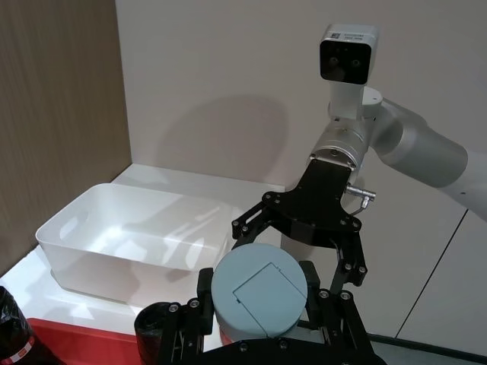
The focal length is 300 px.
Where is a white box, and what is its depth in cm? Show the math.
Location: (125, 243)
Edges: (123, 301), (142, 189)
Span in the image = sqrt((142 - 123)**2 + (301 - 189)**2) = 114 px
Physical span ~ 22.6 cm
Distance = focal length * physical span / span in the image = 300 * 22.6 / 114 = 59.5 cm
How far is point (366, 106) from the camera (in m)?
0.366
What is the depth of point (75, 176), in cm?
71.2
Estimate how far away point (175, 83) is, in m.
0.834
